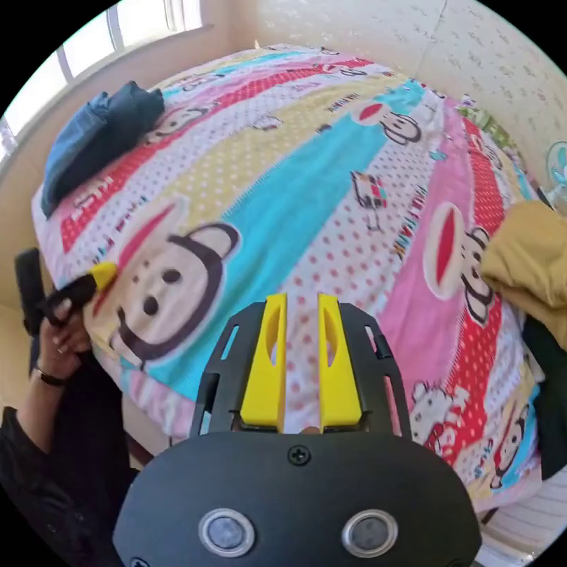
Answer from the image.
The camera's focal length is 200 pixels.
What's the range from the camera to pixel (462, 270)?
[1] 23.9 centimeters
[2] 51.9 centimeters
[1]
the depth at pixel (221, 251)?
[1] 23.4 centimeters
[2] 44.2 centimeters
[1]
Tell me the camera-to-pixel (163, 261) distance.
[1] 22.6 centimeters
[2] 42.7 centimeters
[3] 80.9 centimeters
[1]
